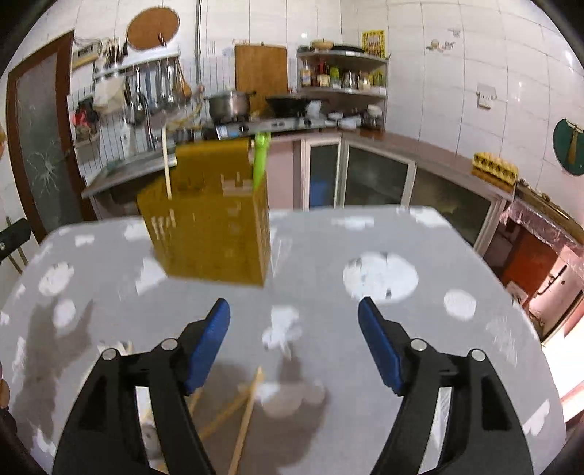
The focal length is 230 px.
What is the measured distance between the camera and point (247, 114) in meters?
1.148

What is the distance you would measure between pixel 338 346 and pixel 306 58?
2002 mm

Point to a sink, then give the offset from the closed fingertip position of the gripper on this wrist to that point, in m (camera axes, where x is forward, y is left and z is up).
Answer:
[127, 164], offset (0.788, 0.884, 0.440)

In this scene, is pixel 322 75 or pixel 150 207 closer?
pixel 150 207

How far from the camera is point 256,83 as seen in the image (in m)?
1.364

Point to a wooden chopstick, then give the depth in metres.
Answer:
(166,160), 0.271 metres

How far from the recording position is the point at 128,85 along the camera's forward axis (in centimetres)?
85.5

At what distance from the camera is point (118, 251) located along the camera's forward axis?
32.7 cm

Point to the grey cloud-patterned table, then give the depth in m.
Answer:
[339,332], 0.228 m

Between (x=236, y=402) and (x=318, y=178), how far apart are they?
4.635 feet

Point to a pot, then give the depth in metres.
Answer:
[230, 104], 1.045 metres

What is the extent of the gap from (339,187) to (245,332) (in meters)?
1.459

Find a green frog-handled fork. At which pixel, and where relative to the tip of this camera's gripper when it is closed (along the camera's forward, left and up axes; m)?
(261, 160), offset (0.126, 0.039, 0.130)

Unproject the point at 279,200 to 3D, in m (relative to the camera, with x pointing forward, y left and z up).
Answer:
(1.425, 0.083, 0.255)

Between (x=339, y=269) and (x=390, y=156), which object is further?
(x=390, y=156)

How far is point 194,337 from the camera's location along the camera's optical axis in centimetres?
8.0

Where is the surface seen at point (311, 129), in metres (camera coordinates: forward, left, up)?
(1.313, -0.120, 0.707)

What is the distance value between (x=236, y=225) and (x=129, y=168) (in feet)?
3.241

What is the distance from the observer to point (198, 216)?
0.756ft

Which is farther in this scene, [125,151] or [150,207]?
[125,151]

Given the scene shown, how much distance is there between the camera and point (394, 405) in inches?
6.00

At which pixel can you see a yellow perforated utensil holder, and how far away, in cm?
(211, 219), 23.2 cm

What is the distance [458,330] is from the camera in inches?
8.20
